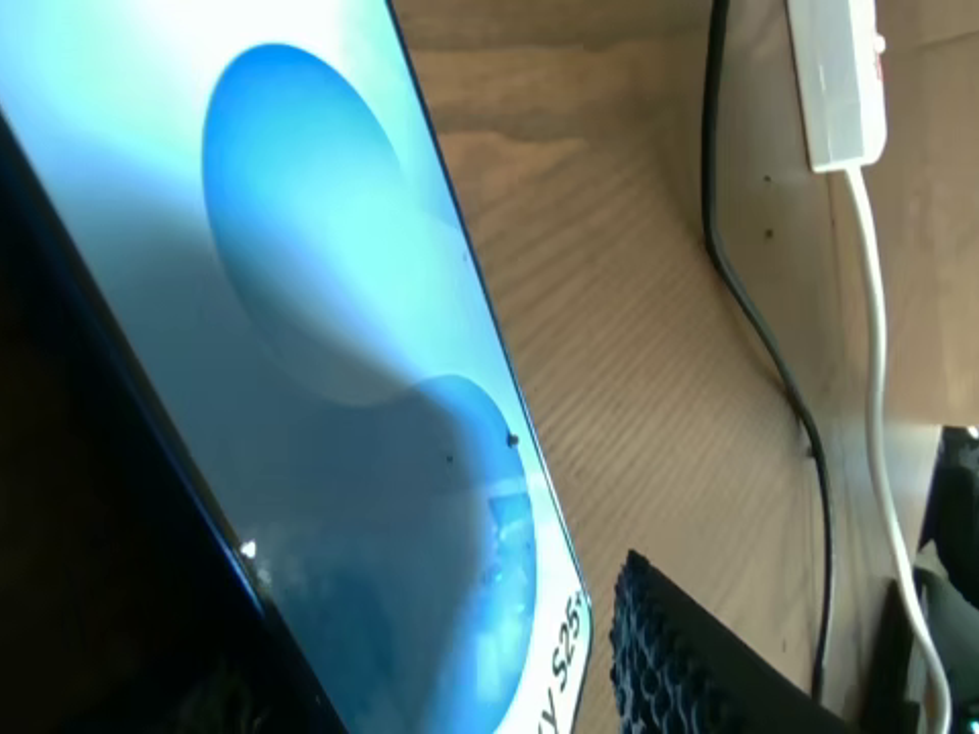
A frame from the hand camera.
Wrist camera up/down from the tool axis toward the phone at pixel (215, 121) ... Up.
Image-frame vertical shift to point the fingers at the white adapter at pixel (835, 33) ... Up.
the phone at pixel (215, 121) lateral displacement from the fingertips ... 2.8 centimeters to the left.
the white adapter at pixel (835, 33) lateral displacement from the fingertips ... 16.4 centimeters to the right.
